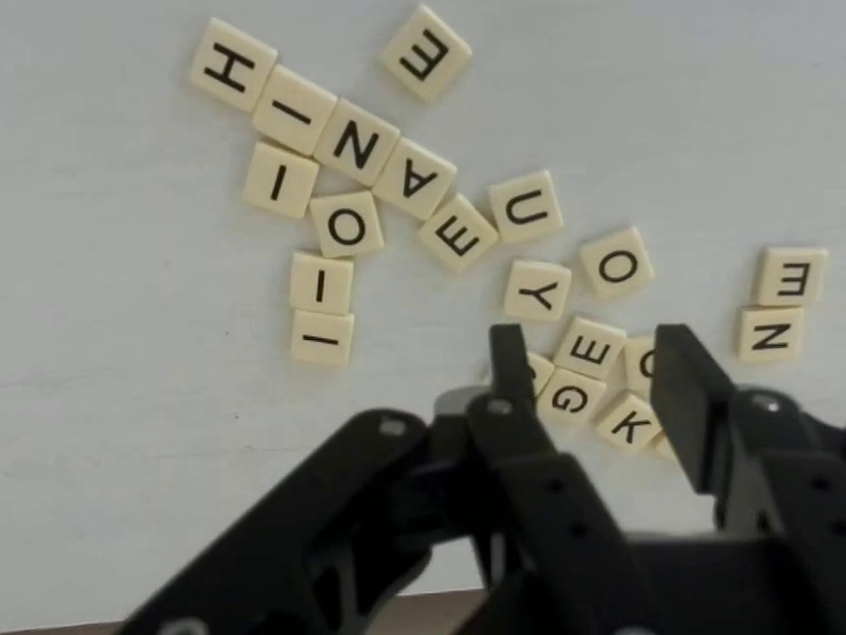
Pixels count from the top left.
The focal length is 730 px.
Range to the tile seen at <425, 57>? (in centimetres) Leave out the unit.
19.2
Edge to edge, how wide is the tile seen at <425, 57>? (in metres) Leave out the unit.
0.019
